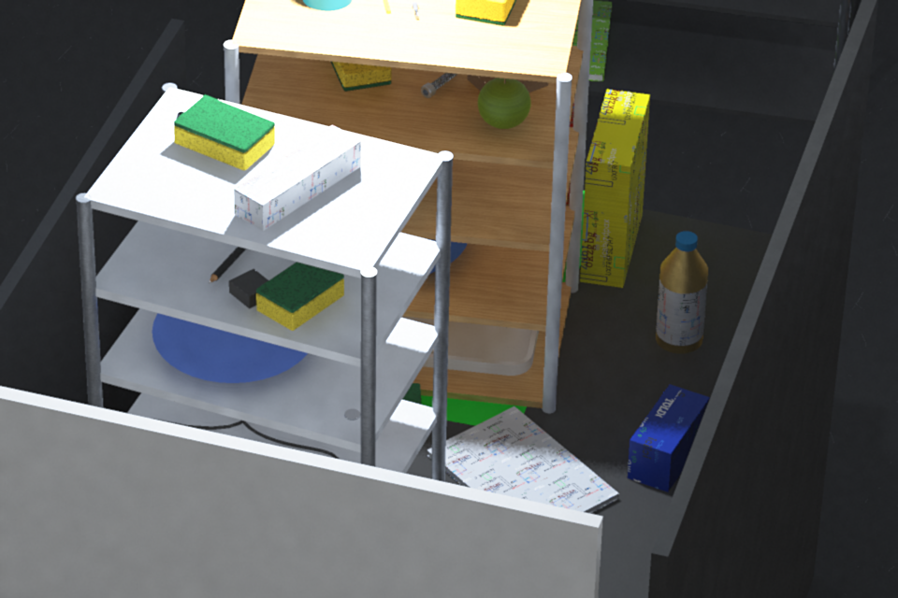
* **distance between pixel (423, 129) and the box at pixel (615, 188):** 0.42 meters
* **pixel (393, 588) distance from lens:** 4.32 meters
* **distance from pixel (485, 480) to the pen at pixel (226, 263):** 0.55 meters
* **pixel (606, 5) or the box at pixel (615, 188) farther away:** pixel (606, 5)
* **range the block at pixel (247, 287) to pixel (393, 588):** 0.45 meters
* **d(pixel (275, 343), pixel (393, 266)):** 0.20 meters
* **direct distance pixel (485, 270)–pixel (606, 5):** 2.01 meters
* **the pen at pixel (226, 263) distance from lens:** 4.56 meters
